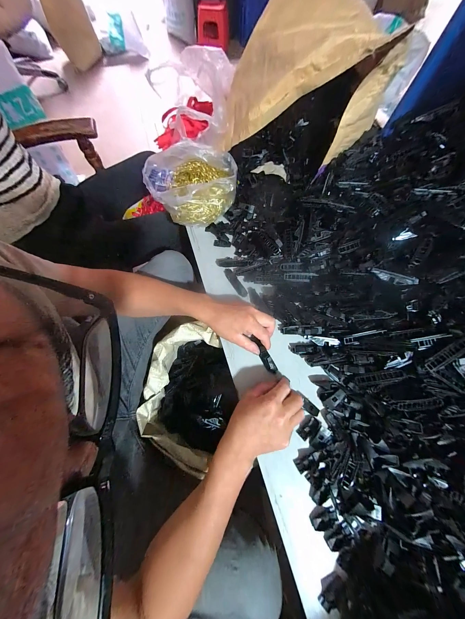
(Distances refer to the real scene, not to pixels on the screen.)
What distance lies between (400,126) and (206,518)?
867 millimetres

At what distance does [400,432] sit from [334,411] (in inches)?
3.91

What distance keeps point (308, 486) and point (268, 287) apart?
371mm

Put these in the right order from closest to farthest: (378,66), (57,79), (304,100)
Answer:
(378,66)
(304,100)
(57,79)

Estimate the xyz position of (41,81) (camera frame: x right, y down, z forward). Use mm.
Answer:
(-1495, -1790, 1604)

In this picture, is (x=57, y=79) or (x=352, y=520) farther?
(x=57, y=79)

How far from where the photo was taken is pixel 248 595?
29.4cm

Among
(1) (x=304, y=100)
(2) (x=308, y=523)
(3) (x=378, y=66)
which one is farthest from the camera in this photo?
(1) (x=304, y=100)

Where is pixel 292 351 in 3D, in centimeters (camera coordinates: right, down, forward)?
(12.4, 8.7, 42.1)

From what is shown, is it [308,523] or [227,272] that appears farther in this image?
[227,272]

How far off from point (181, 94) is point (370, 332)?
2.868 ft

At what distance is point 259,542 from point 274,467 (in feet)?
0.414

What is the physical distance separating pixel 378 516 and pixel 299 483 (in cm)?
11.8

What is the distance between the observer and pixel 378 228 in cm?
41.7

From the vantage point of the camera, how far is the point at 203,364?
0.568 meters

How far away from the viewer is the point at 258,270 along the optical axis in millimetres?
479

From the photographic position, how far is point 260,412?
0.314m

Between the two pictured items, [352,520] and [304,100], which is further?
[304,100]

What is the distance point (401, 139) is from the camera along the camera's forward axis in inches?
18.64

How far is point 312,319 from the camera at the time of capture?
42.6 centimetres

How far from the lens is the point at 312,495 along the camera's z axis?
1.094ft

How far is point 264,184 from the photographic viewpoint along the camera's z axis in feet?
1.812

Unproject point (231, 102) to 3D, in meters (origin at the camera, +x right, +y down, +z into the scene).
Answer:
(-0.002, -0.558, 0.551)
